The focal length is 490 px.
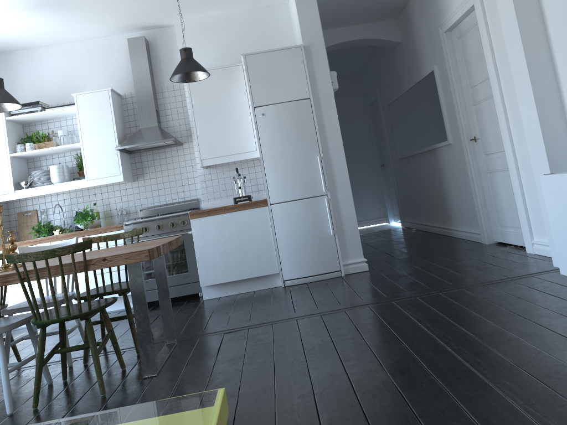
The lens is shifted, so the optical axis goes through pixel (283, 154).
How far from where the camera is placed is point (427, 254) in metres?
5.20

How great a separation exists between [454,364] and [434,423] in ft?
1.74

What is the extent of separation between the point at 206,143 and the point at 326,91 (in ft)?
4.56

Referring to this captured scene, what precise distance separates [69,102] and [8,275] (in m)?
3.48

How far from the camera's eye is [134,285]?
2802 millimetres

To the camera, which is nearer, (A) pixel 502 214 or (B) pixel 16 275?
(B) pixel 16 275

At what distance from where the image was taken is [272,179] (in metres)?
4.86

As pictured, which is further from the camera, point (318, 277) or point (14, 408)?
point (318, 277)

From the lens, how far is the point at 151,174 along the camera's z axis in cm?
568

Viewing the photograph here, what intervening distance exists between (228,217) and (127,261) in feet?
7.16

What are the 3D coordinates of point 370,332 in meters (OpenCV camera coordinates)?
(0.51, 1.05, 2.87)

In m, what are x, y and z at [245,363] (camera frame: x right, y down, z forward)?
(-0.21, 1.16, 2.71)

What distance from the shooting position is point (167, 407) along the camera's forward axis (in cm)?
607

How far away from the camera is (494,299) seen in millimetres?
3108

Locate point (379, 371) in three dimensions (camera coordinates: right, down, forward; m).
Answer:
(0.45, 1.01, 2.27)

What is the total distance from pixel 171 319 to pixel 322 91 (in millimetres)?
2719

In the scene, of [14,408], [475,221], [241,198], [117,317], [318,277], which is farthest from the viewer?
[475,221]

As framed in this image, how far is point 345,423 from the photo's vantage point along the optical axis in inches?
71.9

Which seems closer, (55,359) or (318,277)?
(55,359)

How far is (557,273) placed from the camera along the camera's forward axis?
348 centimetres

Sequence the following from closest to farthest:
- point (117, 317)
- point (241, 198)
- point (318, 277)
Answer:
point (117, 317), point (318, 277), point (241, 198)

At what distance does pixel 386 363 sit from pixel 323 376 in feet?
1.03

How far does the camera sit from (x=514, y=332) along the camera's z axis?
97.4 inches
